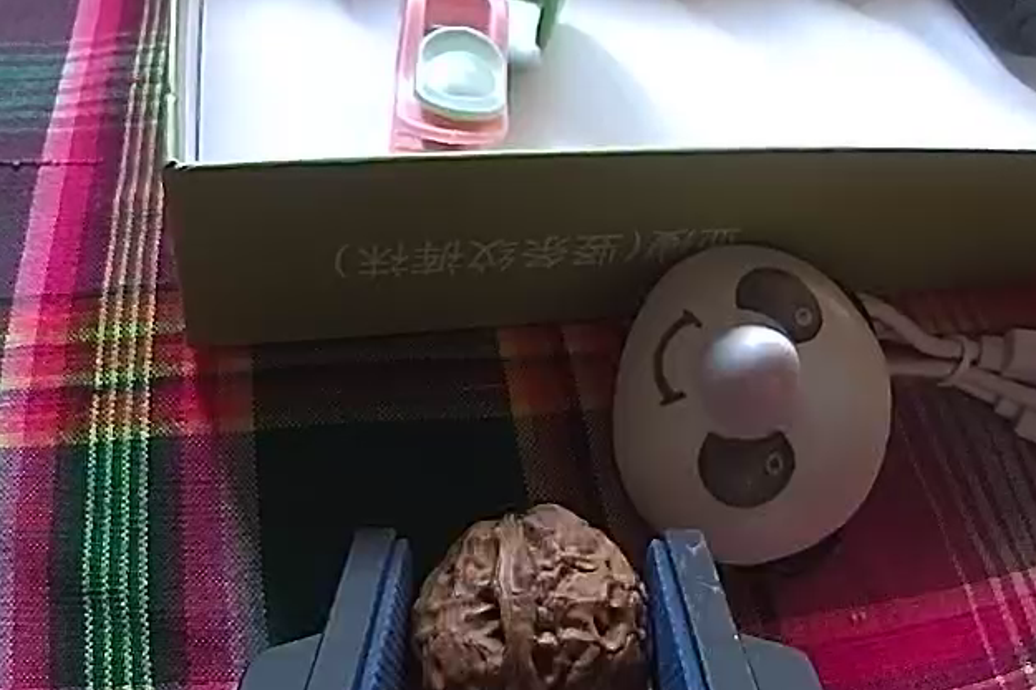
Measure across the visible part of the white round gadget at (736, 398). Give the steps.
Real size ≈ 3.9 cm
Edge pixels: (627, 345), (879, 468)
Apparent size = √((879 − 627)² + (468 − 345)²) = 280 px
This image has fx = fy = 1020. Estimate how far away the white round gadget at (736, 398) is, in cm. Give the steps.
Depth = focal length × real size ÷ apparent size = 1020 × 3.9 ÷ 280 = 14.2 cm
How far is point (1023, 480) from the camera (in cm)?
15.4
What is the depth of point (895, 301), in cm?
17.4
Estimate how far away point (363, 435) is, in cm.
14.2
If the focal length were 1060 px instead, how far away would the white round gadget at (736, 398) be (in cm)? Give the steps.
Depth = focal length × real size ÷ apparent size = 1060 × 3.9 ÷ 280 = 14.8 cm
